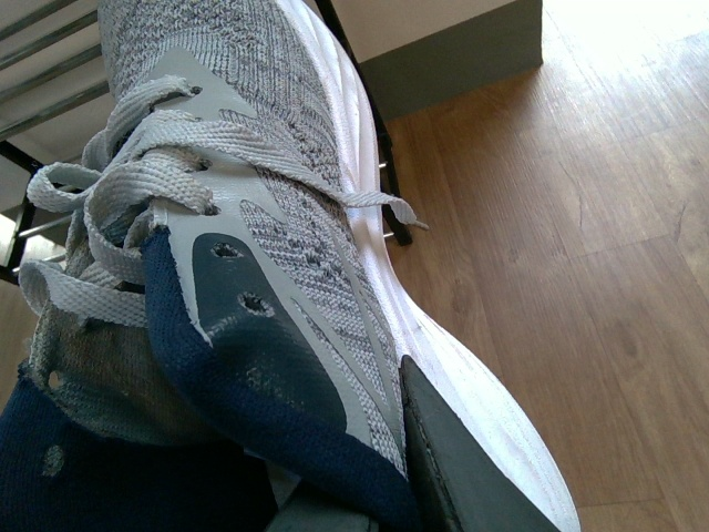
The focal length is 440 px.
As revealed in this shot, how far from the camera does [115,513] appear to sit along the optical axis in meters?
0.099

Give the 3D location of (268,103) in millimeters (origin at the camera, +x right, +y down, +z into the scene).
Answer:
(-25, -48, 127)

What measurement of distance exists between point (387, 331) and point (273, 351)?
0.109ft

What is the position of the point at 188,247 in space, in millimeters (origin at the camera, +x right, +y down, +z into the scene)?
(-28, -4, 74)

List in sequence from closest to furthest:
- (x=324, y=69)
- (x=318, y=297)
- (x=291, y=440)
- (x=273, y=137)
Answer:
1. (x=291, y=440)
2. (x=318, y=297)
3. (x=273, y=137)
4. (x=324, y=69)

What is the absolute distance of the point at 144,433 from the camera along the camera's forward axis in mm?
102

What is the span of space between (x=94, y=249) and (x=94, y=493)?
5.6cm

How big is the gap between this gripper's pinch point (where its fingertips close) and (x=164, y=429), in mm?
54

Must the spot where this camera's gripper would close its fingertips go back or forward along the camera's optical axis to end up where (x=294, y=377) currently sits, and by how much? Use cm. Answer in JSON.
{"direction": "back", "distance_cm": 3.4}

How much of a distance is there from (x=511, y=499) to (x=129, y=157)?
9.4 cm

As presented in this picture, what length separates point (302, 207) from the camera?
10.0cm

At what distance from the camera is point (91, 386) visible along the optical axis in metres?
0.098

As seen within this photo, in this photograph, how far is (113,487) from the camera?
10.0 centimetres

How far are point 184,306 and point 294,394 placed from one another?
0.068ft

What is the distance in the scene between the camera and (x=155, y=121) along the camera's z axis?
102 mm

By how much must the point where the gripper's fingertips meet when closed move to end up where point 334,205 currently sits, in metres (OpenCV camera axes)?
(-0.013, -0.040, 0.016)

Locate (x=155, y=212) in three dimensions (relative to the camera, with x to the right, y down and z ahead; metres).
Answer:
(-0.036, -0.011, 0.080)

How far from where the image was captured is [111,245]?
87 mm

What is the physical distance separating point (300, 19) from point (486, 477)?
16.4 centimetres

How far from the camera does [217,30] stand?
0.142 meters

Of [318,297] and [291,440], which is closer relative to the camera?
[291,440]

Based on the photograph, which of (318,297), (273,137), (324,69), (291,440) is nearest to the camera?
(291,440)

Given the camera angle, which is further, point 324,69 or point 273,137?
point 324,69

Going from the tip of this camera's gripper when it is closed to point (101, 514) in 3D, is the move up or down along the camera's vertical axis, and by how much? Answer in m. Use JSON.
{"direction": "down", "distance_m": 0.033}

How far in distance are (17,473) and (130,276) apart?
5.0 centimetres

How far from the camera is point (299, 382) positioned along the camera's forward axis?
6.7cm

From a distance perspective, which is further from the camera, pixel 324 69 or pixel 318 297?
pixel 324 69
